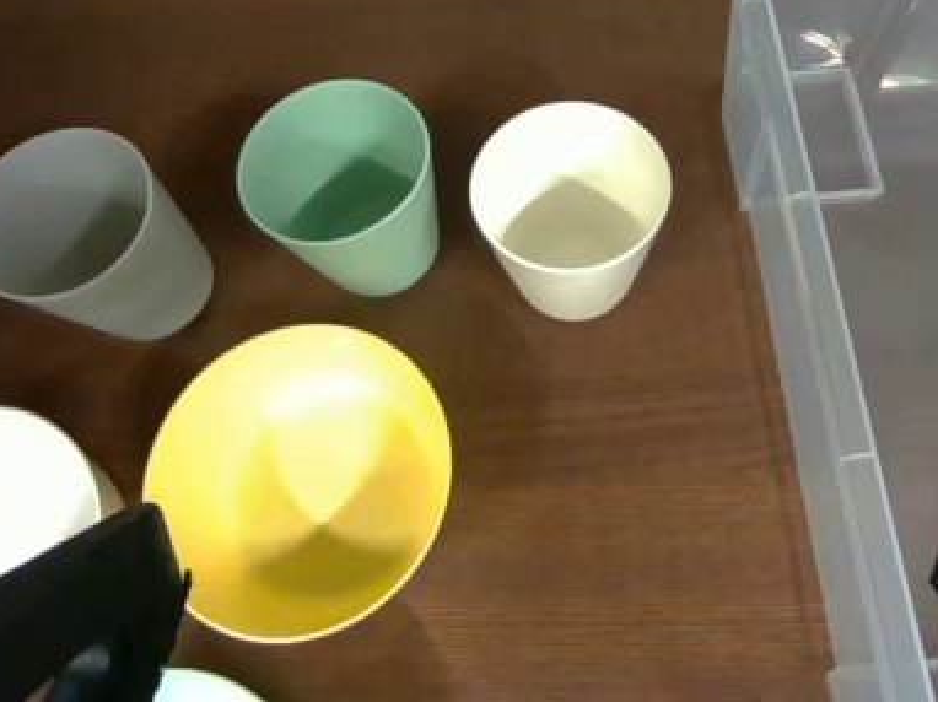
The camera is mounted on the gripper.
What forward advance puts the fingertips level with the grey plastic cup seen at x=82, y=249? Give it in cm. approx. 25.4 cm
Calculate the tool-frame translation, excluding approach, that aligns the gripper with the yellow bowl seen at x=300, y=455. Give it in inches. 4.6 in to the left, 6.2 in down
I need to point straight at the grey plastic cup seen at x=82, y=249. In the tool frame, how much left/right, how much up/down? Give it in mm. 221 mm to the left, 81 mm down
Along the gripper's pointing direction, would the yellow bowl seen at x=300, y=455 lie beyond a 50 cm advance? no
